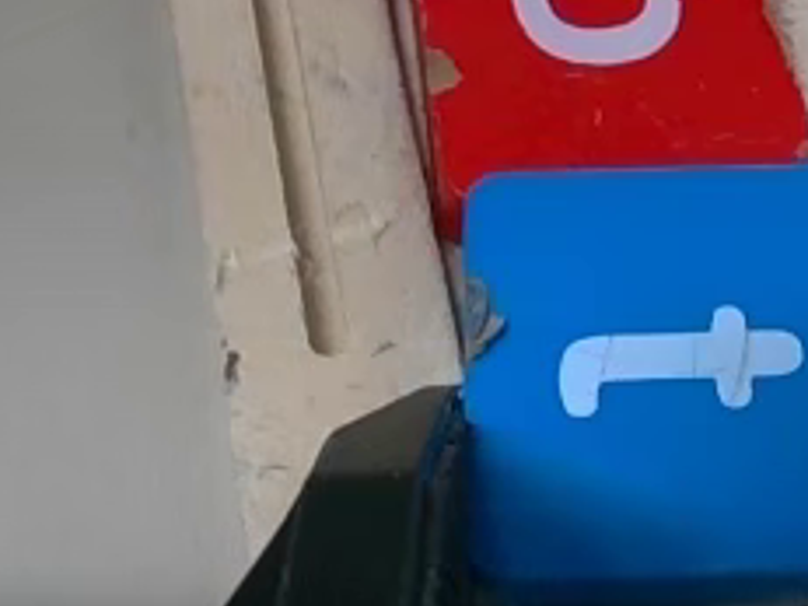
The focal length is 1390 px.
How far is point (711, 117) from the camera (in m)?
0.103
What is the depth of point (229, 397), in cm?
10.8
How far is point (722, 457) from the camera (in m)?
0.090
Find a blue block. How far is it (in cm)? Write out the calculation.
Position in the image: (680, 380)
Opposite edges: (678, 168), (694, 605)
Size in the image = sqrt((694 - 678)**2 + (605 - 168)**2) = 437 px
Actual size ~ 3.1 cm
Depth = focal length * actual size / size in the image = 1390 * 3.1 / 437 = 9.9 cm
